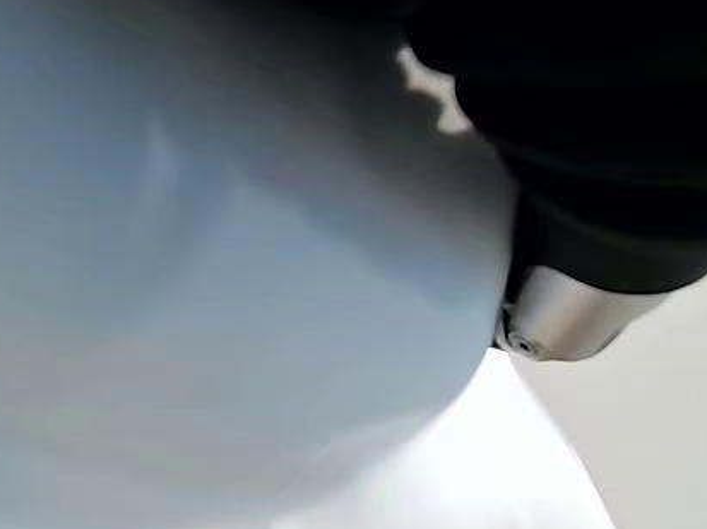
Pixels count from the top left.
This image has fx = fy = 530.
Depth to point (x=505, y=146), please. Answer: 78mm
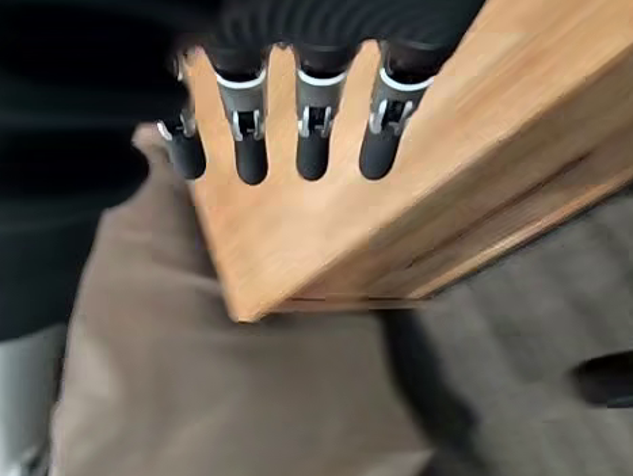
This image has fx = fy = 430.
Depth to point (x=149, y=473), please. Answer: 351mm
